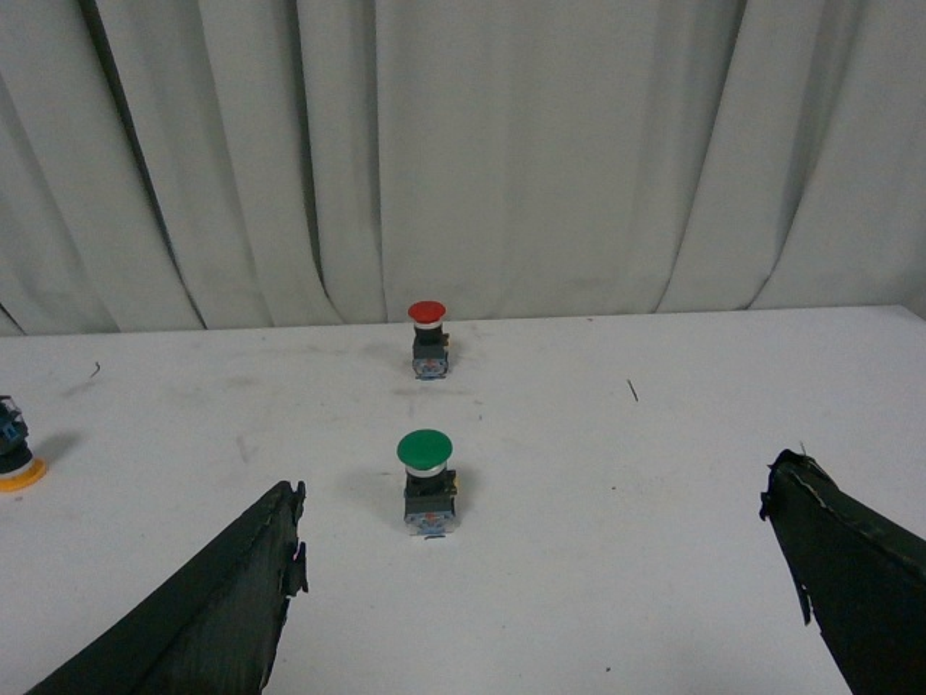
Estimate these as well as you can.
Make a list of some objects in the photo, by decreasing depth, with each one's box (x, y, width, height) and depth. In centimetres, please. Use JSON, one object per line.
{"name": "gray curtain", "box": [0, 0, 926, 334], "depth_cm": 58.1}
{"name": "red push button", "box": [408, 301, 38, 23], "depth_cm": 57.7}
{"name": "green push button", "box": [396, 430, 57, 41], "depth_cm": 39.5}

